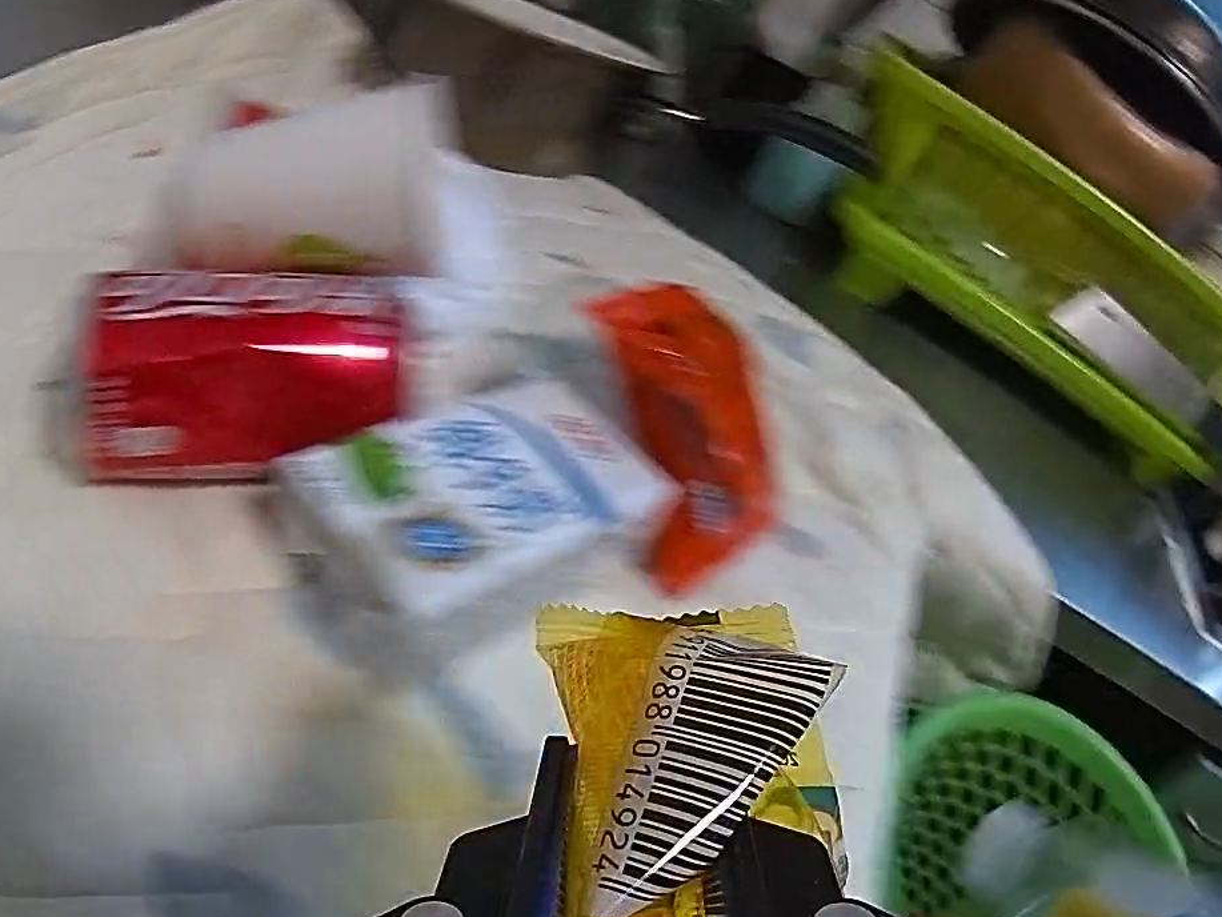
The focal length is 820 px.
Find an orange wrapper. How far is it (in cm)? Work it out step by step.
Location: (685, 415)
Edges: (656, 282), (722, 564)
Size in pixels = sqrt((722 - 656)^2 + (564 - 282)^2) = 290 px
True size: about 10.5 cm
Distance = focal length * true size / size in pixels = 820 * 10.5 / 290 = 29.7 cm
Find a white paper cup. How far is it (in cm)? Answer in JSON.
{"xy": [313, 176], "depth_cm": 22.0}
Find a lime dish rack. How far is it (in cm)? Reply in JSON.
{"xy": [1046, 241], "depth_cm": 50.1}
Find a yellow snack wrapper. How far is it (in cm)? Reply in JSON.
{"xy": [678, 840], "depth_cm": 9.9}
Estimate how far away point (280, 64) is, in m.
0.448
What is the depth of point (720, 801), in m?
0.102
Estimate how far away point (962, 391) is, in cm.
55.3
